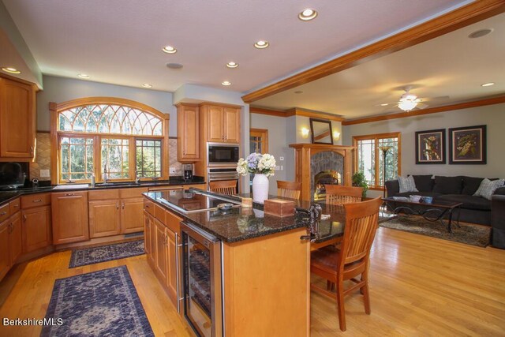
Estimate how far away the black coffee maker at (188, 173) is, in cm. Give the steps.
Opposite edges: (187, 163), (189, 180)
Physical size ≈ 34.2 cm
Apparent size = √((189 − 187)² + (180 − 163)²) = 17 px
Focal length ≈ 250 px
Distance = focal length × physical size / apparent size = 250 × 34.2 / 17 = 502.9 cm
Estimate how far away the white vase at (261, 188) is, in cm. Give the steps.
Opposite edges: (261, 173), (259, 203)
Physical size ≈ 27.6 cm
Apparent size = √((261 − 259)² + (203 − 173)²) = 30 px
Distance = focal length × physical size / apparent size = 250 × 27.6 / 30 = 230.0 cm
